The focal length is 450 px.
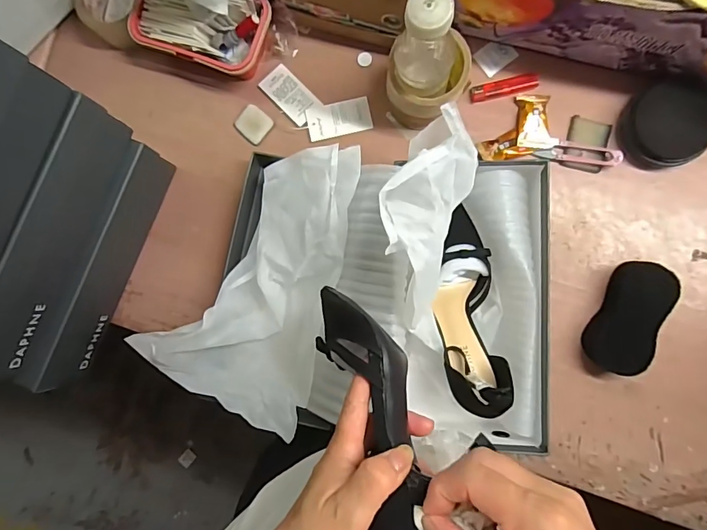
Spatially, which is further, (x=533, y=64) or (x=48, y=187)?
(x=533, y=64)

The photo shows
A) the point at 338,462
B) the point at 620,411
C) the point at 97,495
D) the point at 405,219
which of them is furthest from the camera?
the point at 97,495

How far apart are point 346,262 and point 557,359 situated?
0.918 ft

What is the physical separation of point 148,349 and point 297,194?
238 millimetres

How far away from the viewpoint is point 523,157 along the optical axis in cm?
54.7

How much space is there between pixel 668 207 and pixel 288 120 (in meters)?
0.466

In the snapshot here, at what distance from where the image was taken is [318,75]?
1.864ft

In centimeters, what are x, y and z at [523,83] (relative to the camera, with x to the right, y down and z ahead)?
(20.4, -21.9, 55.1)

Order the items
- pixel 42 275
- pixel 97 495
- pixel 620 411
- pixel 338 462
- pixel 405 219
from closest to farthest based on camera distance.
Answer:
pixel 338 462
pixel 405 219
pixel 42 275
pixel 620 411
pixel 97 495

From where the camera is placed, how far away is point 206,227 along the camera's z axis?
22.47 inches

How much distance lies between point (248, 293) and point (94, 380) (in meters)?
0.950

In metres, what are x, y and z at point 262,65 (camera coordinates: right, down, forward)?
(-0.118, -0.257, 0.571)

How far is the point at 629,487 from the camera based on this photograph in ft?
1.745

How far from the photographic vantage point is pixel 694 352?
21.10 inches

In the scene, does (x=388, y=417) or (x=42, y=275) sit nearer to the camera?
(x=388, y=417)

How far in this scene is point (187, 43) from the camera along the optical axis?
1.741 feet

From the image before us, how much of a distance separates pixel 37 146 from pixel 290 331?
0.315 m

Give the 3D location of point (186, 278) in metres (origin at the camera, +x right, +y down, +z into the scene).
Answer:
(-0.218, 0.017, 0.572)

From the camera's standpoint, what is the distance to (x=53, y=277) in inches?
17.98

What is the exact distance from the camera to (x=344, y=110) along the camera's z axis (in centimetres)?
56.3

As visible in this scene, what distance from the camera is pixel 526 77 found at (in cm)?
55.1

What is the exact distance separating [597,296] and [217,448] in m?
1.077

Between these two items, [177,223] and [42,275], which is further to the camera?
[177,223]
